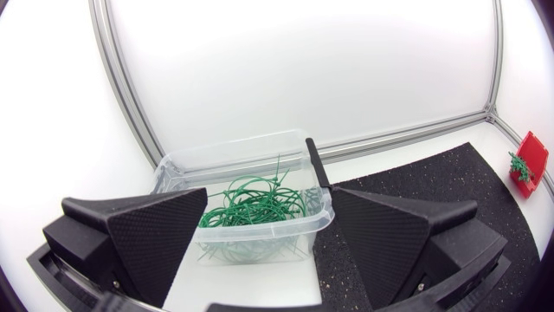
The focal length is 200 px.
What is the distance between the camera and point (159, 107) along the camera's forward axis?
435 millimetres

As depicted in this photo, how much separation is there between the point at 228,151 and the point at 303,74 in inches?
9.22

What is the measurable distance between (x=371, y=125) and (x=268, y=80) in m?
0.314

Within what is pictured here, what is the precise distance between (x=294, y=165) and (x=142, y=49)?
1.559 ft

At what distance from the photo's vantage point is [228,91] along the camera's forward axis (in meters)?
0.428

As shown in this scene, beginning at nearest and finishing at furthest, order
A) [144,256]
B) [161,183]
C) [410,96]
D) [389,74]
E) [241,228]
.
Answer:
[144,256], [241,228], [161,183], [389,74], [410,96]

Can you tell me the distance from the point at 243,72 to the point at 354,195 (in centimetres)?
38.1

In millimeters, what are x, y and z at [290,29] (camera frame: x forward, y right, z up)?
(357, 44, 232)

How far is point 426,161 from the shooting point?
1.313 ft

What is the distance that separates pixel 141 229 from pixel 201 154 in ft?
1.044

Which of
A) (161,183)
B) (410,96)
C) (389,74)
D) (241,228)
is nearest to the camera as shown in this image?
(241,228)

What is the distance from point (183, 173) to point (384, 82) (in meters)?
0.537

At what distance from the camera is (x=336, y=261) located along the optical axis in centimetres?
27.9

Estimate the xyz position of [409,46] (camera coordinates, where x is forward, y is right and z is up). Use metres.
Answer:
(0.368, 0.366, 0.247)

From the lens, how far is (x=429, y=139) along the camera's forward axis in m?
0.478

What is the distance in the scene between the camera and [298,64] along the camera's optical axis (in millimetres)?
402

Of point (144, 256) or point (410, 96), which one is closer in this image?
point (144, 256)

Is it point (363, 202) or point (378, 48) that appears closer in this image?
point (363, 202)

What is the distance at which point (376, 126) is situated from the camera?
1.645 feet

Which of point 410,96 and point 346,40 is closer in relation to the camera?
point 346,40

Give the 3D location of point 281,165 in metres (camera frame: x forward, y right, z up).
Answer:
(0.502, 0.033, -0.063)

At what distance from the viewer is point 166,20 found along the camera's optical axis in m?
0.320

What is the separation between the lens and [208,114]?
0.457 metres
